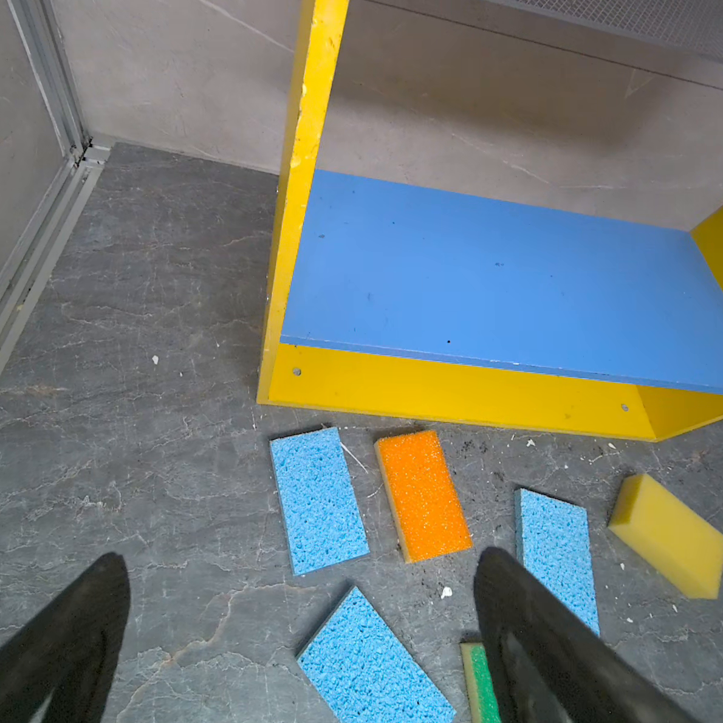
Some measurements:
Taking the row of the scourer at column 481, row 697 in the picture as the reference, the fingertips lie above it.
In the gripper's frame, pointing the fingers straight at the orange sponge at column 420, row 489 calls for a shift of 125 mm right and 224 mm down.
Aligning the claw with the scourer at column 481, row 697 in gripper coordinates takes 155 mm right and 318 mm down.
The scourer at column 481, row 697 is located 374 mm from the end effector's fingertips.
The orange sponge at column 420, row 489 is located 359 mm from the end effector's fingertips.
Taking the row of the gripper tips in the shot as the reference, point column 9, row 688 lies below it.
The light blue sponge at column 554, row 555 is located 441 mm from the end effector's fingertips.
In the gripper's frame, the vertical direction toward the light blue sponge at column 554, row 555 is down.
